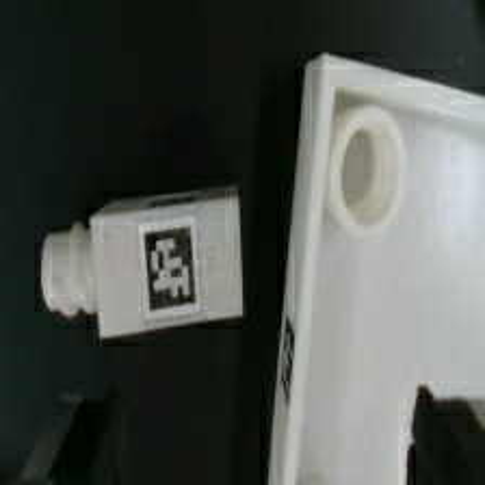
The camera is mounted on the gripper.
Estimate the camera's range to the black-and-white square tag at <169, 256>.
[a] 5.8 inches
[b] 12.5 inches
[a] 5.8 inches
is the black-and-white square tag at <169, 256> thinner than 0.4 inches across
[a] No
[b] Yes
[a] No
